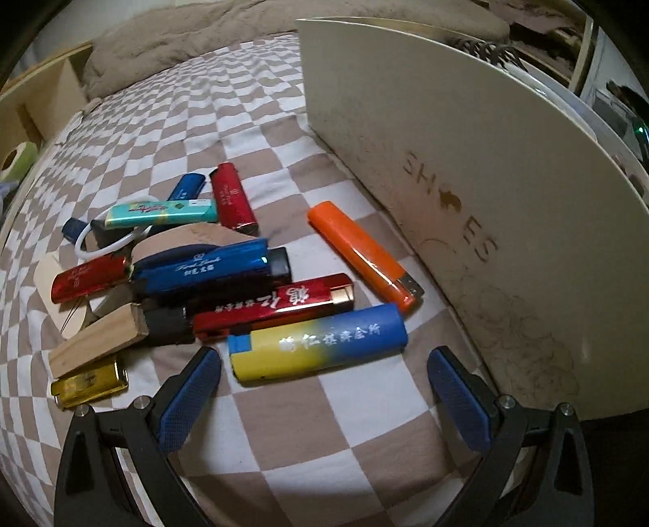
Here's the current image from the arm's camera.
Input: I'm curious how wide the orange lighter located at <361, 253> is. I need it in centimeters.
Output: Approximately 2.0 cm
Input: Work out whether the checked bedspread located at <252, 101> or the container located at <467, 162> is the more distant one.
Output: The checked bedspread
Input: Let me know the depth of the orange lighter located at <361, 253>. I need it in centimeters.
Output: Approximately 13.1 cm
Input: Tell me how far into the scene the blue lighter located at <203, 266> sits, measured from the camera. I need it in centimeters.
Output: Approximately 11.2 cm
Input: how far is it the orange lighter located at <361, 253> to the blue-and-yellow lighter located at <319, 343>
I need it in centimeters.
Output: Approximately 5.4 cm
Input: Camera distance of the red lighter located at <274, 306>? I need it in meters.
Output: Approximately 0.112 m
